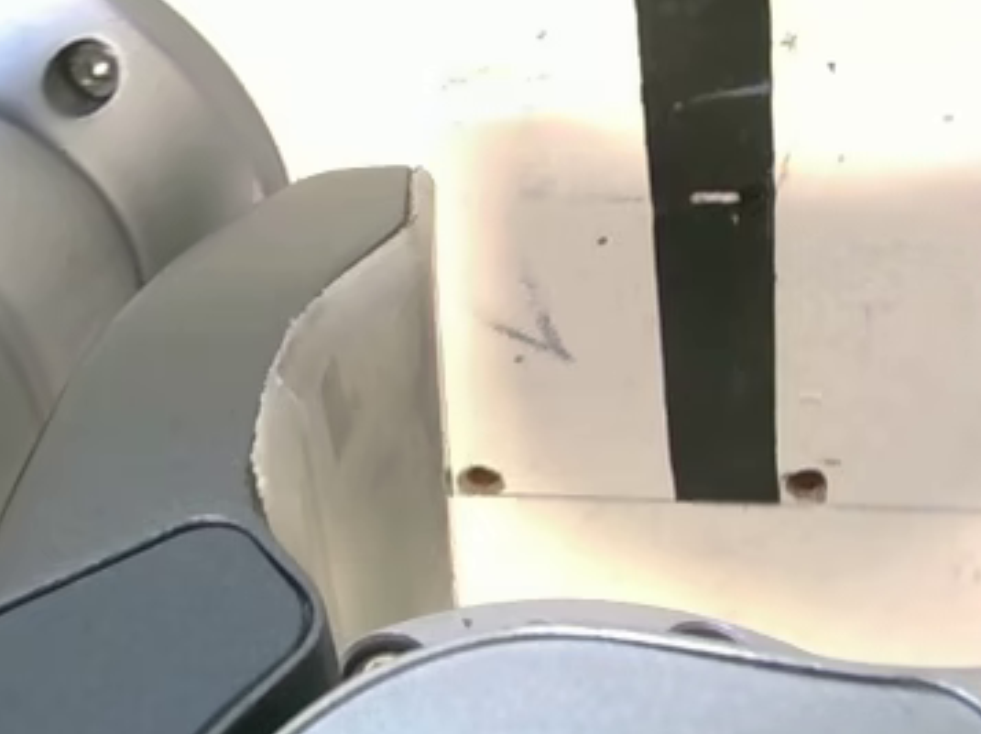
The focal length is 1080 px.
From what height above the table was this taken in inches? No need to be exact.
7 inches.

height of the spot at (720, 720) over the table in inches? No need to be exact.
5 inches.

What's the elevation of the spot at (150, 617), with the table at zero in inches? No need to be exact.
5 inches.

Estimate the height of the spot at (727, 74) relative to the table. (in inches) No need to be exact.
0 inches.

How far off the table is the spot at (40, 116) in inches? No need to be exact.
1 inch.

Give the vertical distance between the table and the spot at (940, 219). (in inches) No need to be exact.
0 inches.

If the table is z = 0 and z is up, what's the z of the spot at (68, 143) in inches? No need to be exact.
1 inch.

